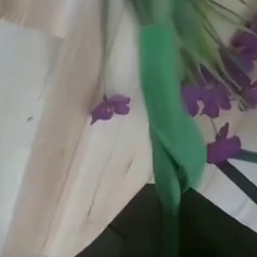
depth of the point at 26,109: 0.247 m
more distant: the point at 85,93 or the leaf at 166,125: The point at 85,93
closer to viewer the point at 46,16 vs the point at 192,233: The point at 192,233
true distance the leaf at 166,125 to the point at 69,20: 0.170 m
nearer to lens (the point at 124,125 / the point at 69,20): The point at 69,20
